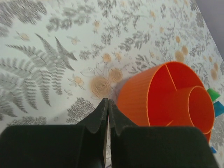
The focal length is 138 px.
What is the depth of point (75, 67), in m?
0.230
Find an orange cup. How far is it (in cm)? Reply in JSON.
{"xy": [140, 94], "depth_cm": 17.9}
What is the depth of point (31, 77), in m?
0.196
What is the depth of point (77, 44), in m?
0.239
